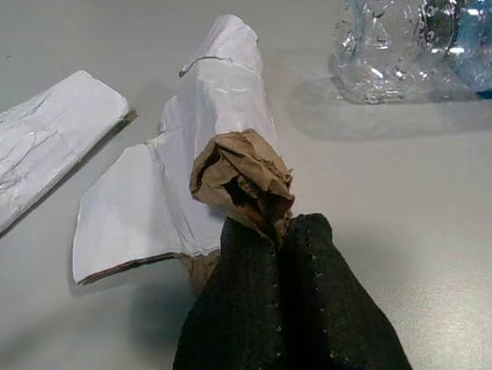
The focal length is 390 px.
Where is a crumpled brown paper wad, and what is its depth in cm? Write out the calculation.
Position in the image: (242, 175)
Edge pixels: (201, 151), (293, 203)
Apparent span = √((293 − 201)² + (203 − 151)²) = 106 px
Actual span ≈ 2.2 cm
Depth = focal length × actual span ÷ apparent span = 390 × 2.2 ÷ 106 = 8.1 cm
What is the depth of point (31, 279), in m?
0.117
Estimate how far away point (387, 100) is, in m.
0.176
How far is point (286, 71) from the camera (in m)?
0.191
